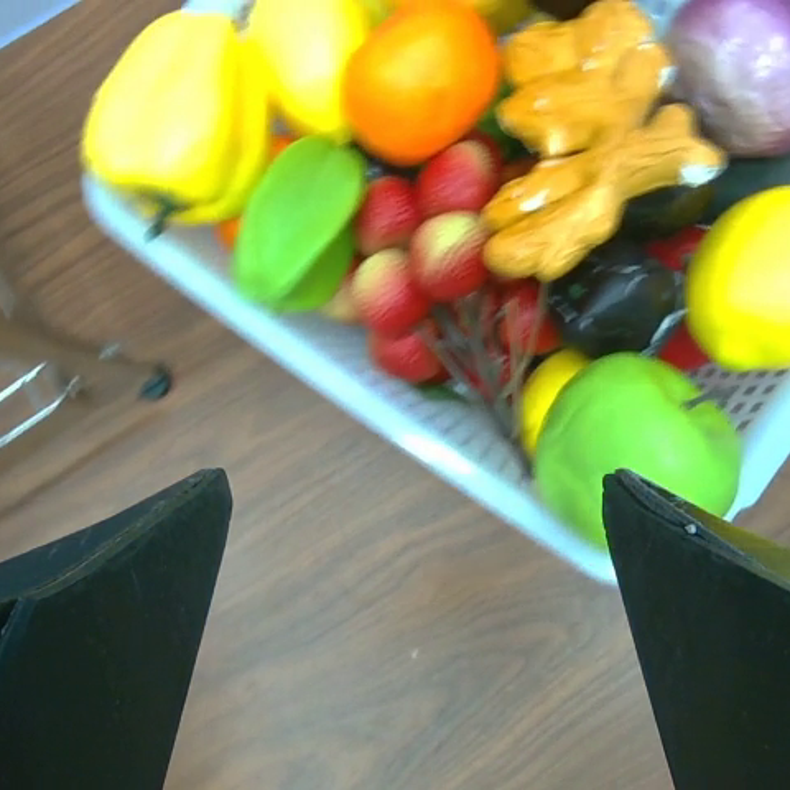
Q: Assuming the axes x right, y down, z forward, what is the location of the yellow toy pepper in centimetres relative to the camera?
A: (-10.4, -11.7, 27.6)
